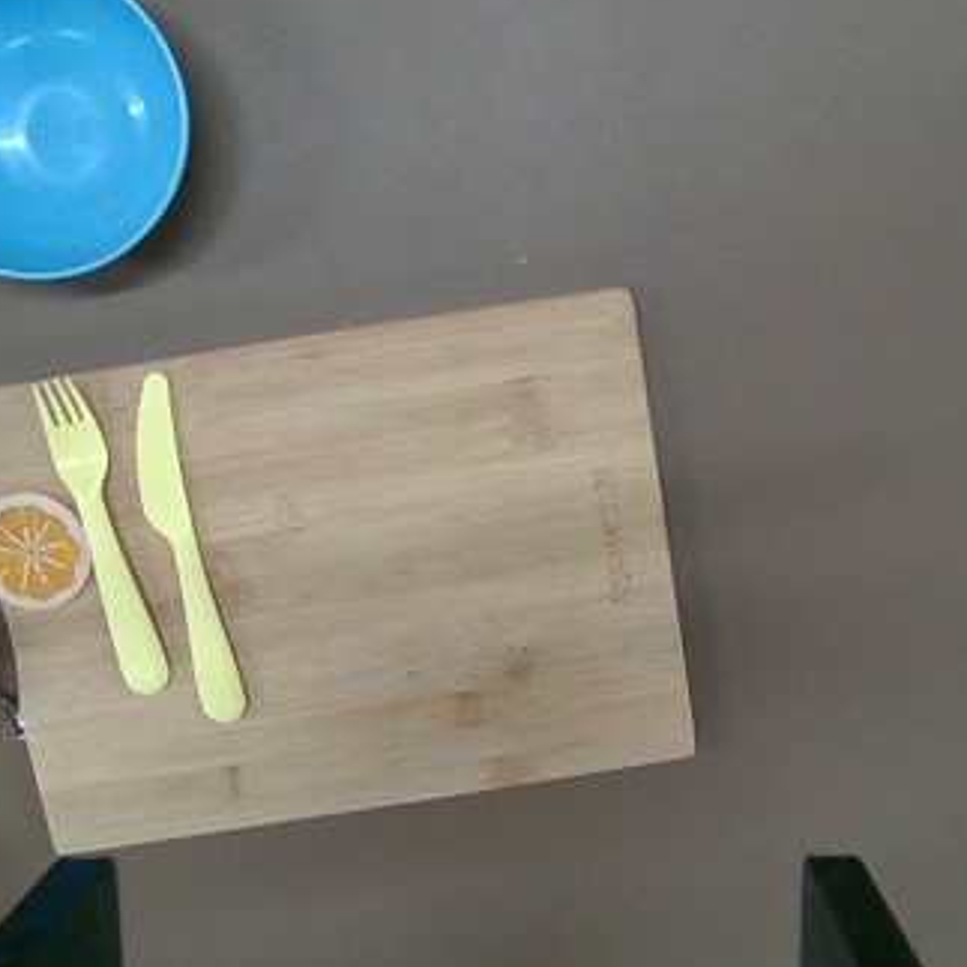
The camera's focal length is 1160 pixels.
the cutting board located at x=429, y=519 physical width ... 320 mm
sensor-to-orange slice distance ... 551 mm
